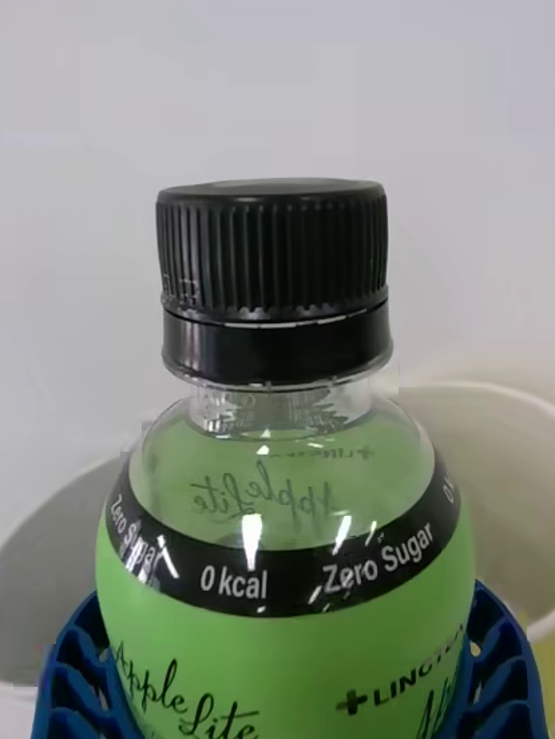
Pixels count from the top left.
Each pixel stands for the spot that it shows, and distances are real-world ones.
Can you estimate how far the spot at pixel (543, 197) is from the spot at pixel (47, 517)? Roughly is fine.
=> I'd say 0.40 metres.
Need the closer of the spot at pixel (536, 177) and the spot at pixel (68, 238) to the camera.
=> I'd say the spot at pixel (536, 177).
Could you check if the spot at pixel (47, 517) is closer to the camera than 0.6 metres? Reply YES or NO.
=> YES.
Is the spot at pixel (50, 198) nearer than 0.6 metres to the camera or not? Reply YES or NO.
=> YES.
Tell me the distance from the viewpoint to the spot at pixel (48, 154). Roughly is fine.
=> Roughly 0.33 metres.
